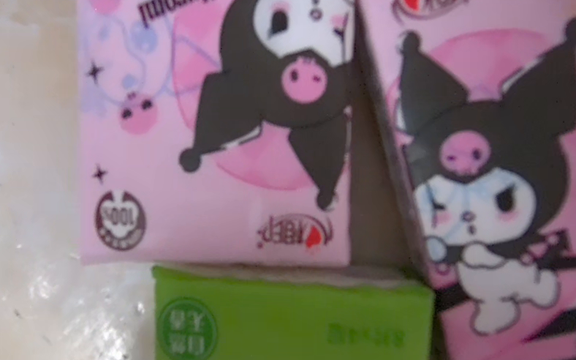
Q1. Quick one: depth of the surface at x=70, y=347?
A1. Roughly 11.5 cm

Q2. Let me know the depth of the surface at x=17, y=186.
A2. Roughly 11.5 cm

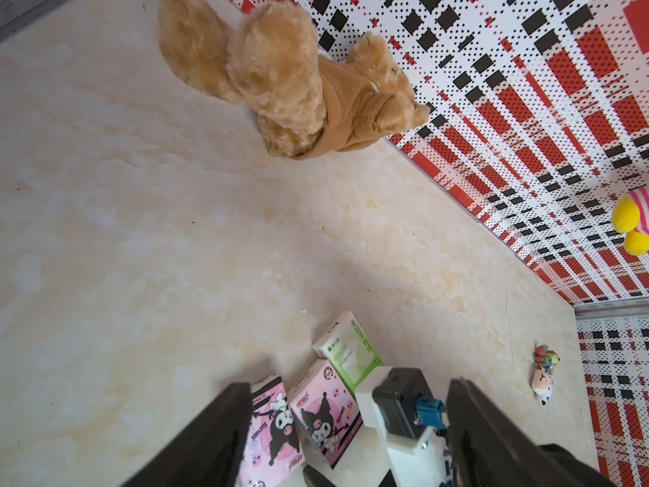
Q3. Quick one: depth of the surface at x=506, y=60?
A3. Roughly 36.1 cm

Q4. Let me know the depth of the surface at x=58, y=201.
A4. Roughly 23.5 cm

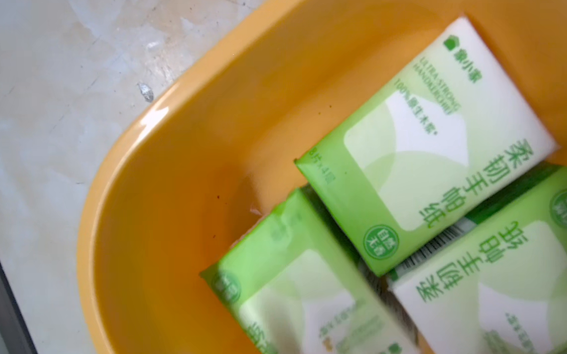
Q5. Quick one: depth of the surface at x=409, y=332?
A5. Roughly 11.6 cm

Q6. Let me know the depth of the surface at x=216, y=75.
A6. Roughly 8.8 cm

